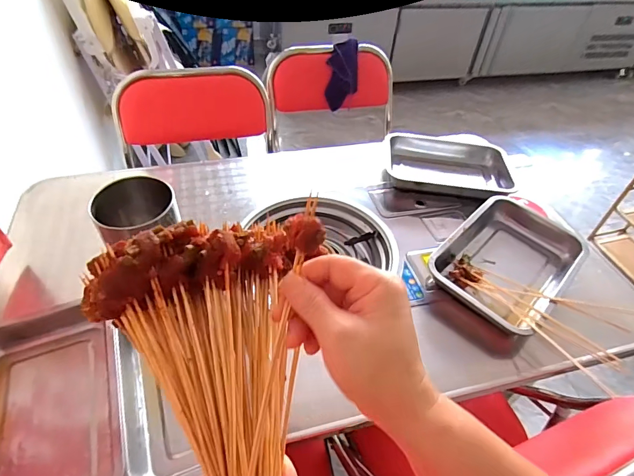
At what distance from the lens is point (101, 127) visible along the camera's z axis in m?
1.543

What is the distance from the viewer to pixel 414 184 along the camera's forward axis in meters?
0.965

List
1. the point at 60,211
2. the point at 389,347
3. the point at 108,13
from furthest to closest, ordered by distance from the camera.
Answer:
1. the point at 108,13
2. the point at 60,211
3. the point at 389,347

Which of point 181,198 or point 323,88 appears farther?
point 323,88

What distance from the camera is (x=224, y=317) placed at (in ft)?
0.974

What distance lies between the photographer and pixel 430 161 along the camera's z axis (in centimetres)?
106.4

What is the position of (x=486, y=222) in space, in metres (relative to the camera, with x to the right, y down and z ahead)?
(0.378, -0.034, 0.875)

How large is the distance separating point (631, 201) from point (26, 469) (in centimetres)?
256.2

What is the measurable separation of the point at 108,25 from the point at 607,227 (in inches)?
94.23

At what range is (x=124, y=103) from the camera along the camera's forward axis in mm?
1020

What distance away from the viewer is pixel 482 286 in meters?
0.753

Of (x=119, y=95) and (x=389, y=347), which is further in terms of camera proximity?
(x=119, y=95)

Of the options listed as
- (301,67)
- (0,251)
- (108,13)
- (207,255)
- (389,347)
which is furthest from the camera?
(108,13)

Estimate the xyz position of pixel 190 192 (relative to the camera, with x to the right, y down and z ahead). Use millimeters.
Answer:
(-298, -107, 923)

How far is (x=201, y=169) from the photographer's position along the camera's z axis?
0.966m

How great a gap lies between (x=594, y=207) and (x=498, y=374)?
189.8 centimetres

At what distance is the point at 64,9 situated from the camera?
124.6cm

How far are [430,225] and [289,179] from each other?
364mm

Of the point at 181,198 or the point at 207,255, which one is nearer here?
the point at 207,255

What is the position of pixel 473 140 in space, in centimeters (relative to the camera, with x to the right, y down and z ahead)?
(43.1, -26.8, 107.7)

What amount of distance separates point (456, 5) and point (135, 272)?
267.7 cm

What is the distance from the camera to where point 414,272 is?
0.793 m

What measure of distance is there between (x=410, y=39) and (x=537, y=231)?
82.10 inches
